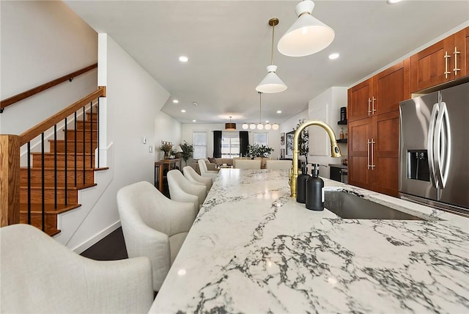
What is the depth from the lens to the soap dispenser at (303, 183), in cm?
110.4
